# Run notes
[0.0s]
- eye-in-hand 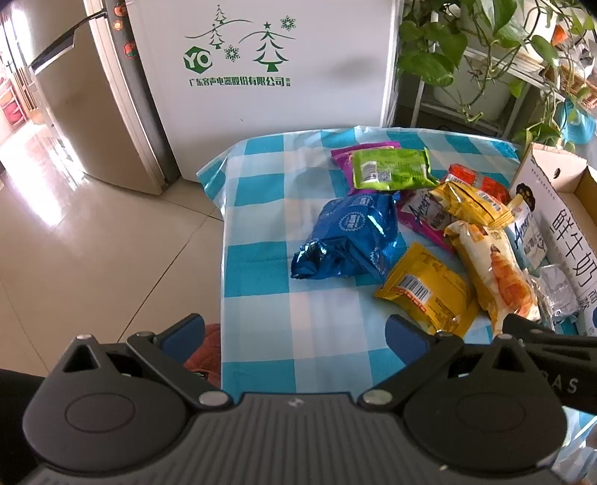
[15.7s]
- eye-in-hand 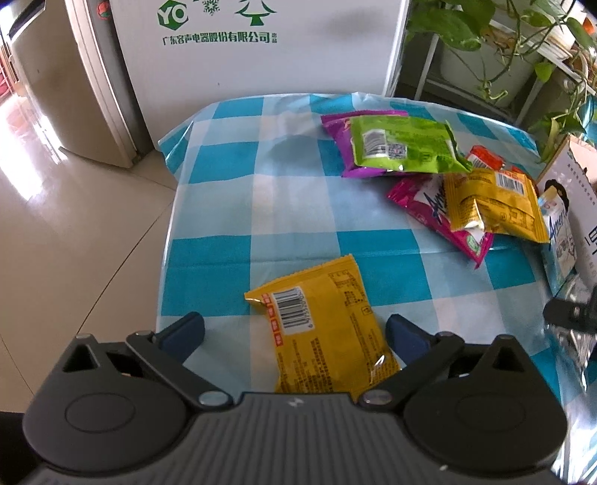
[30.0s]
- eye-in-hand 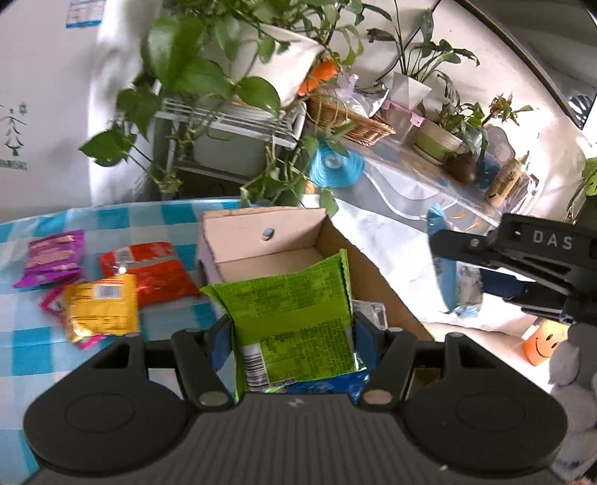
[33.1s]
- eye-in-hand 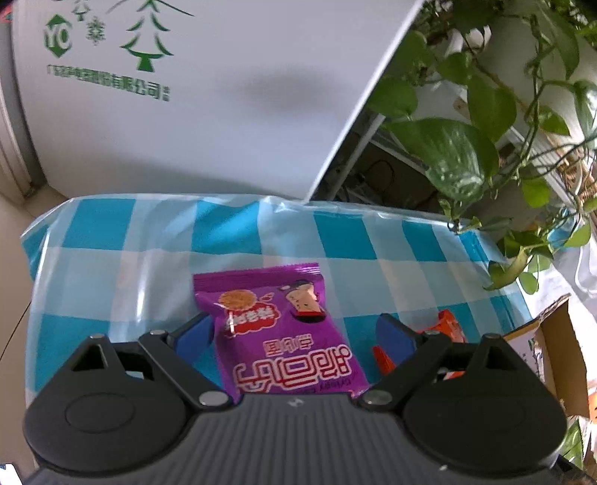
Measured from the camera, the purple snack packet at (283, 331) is 14.6 cm away.
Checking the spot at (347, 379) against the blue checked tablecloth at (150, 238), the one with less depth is the spot at (347, 379).
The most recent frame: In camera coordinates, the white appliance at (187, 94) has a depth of 19.6 cm.
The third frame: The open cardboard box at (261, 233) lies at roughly 35.3 cm from the camera.
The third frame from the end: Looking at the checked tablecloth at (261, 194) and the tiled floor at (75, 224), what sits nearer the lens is the checked tablecloth.
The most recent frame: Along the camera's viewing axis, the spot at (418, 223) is 31.7 cm out.
